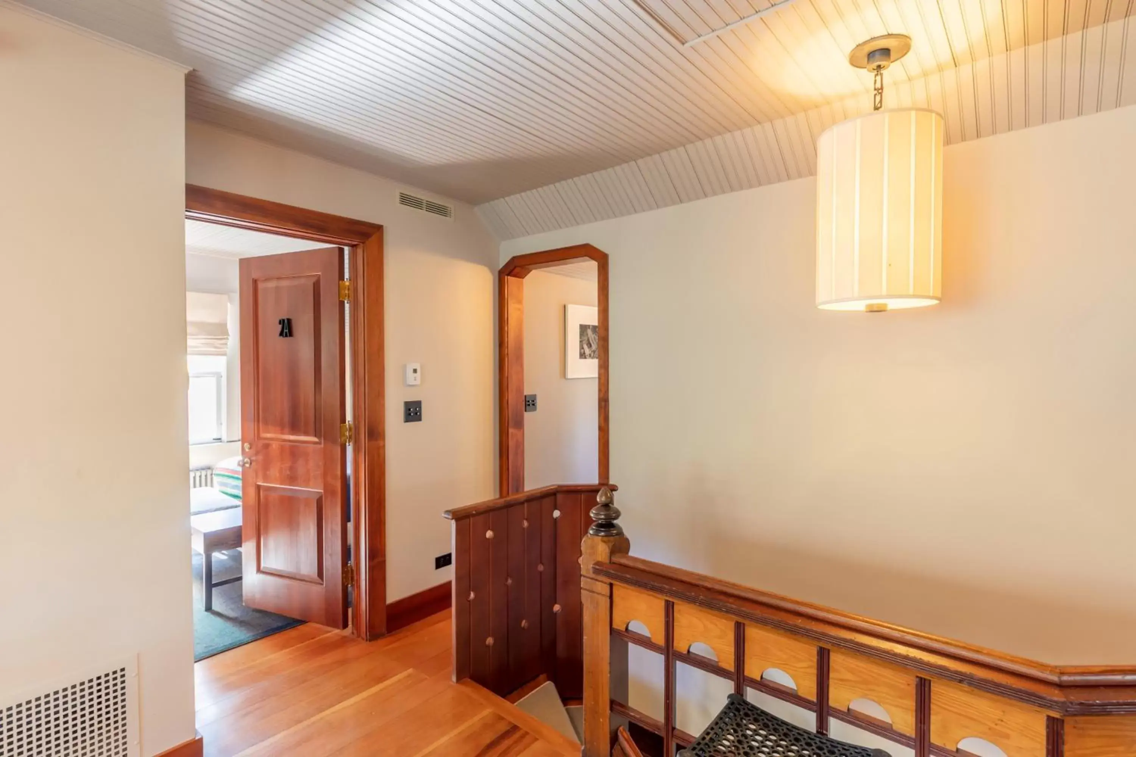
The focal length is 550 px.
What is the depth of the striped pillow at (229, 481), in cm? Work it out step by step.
Edge pixels: (237, 456), (237, 501)
True span: about 33.0 cm
Apparent span = 501 - 456 = 45 px
Distance = focal length * true span / apparent span = 550 * 33.0 / 45 = 403.3 cm
